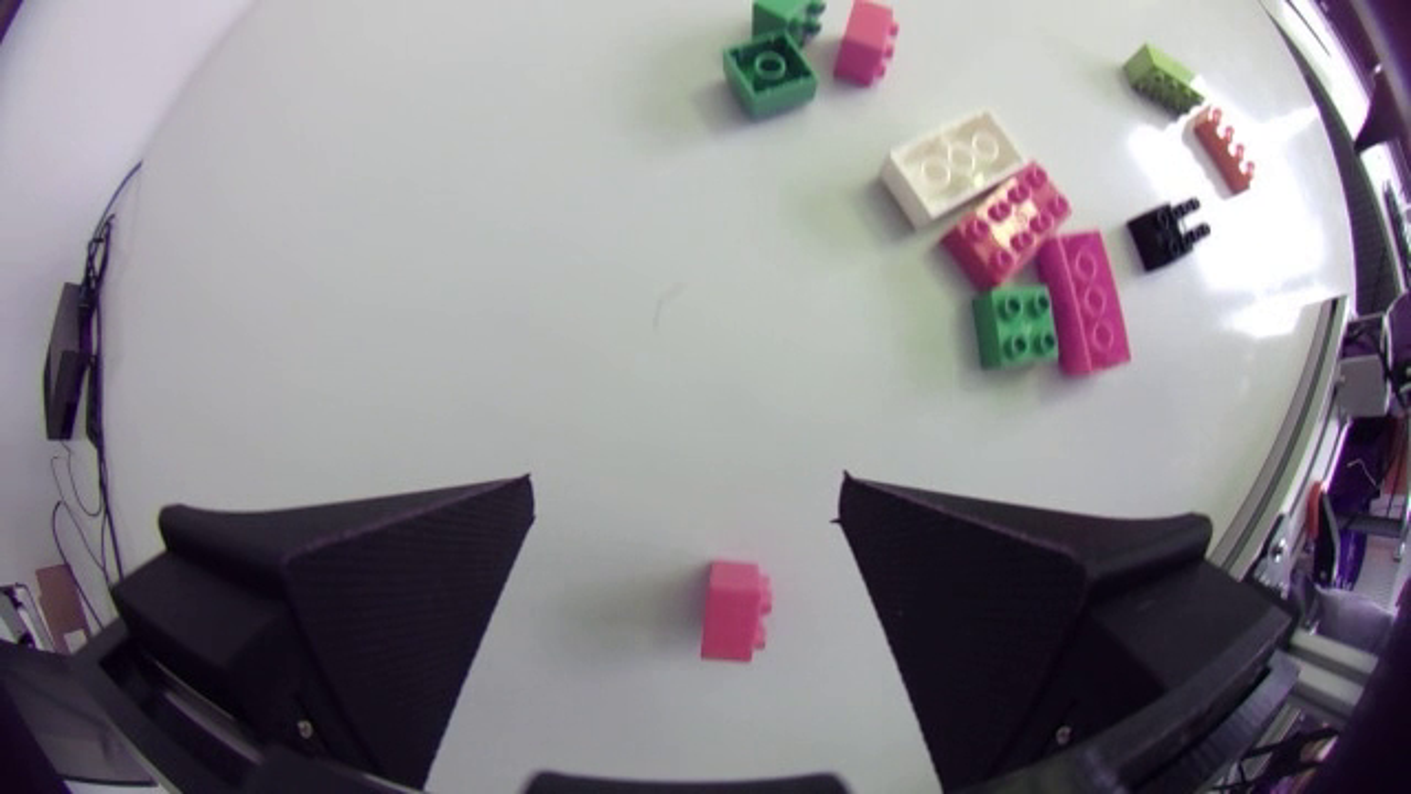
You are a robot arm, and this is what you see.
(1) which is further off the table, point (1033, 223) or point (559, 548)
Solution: It's point (1033, 223).
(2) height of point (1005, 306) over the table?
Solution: It's 2.2 cm up.
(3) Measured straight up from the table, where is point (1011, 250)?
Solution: Its height is 1.9 cm.
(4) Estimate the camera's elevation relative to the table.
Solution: The camera is at 19.9 cm.
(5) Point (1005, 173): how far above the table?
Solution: It's 2.2 cm up.
